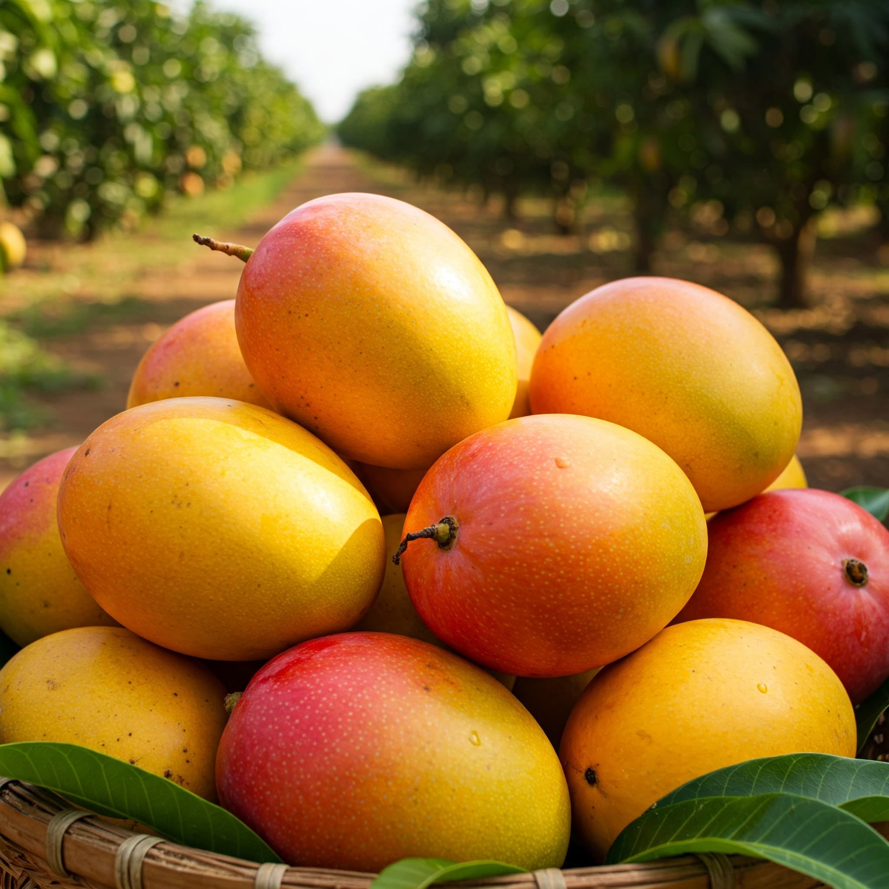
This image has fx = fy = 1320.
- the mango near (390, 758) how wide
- 3.0 inches
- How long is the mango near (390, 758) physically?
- 4.5 inches
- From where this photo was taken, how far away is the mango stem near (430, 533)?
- 17.9 inches
